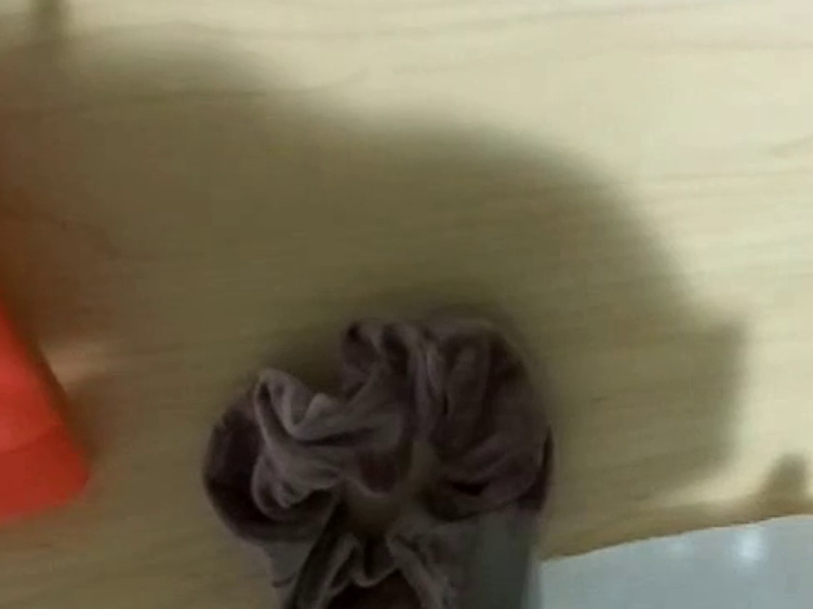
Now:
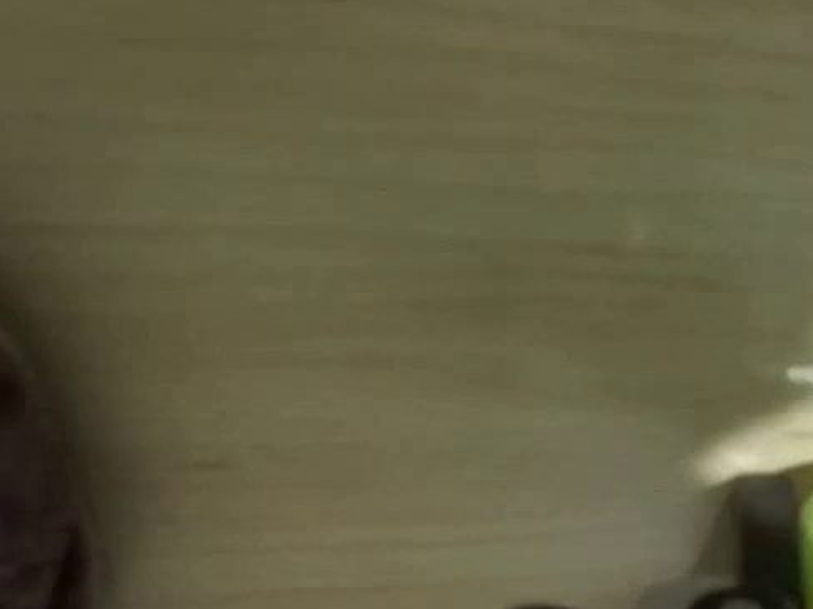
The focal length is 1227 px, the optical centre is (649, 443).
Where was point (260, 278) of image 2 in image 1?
[616, 304]
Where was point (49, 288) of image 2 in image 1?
[528, 323]
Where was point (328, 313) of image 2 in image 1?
[646, 316]
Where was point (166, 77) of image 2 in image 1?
[575, 224]
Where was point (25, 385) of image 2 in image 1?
[525, 365]
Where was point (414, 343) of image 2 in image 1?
[685, 324]
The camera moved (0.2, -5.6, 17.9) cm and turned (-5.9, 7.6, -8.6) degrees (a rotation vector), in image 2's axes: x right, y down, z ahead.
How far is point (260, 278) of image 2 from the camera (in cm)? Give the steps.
Same point in image 1: (616, 304)
Lens distortion: small
Corrected for the turn = (616, 304) rotated by (5.9, -7.6, 8.6) degrees = (482, 156)
Parallax in x = 482 - 260 = 222 px
Pixels from centre = 482 - 649 = -167 px
Depth = (focal length × move right - pixels from centre × move ahead) / parallax = (1227 × 0.2 - (-167) × 17.9) / 222 = (245.4 - (-2989.3)) / 222 = 3234.7 / 222 = 14.6 cm
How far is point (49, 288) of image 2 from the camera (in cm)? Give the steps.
Same point in image 1: (528, 323)
Lens distortion: small
Corrected for the turn = (528, 323) rotated by (5.9, -7.6, 8.6) degrees = (388, 160)
Parallax in x = 388 - 49 = 339 px
Pixels from centre = 388 - 649 = -261 px
Depth = (focal length × move right - pixels from centre × move ahead) / parallax = (1227 × 0.2 - (-261) × 17.9) / 339 = (245.4 - (-4671.9)) / 339 = 4917.3 / 339 = 14.5 cm
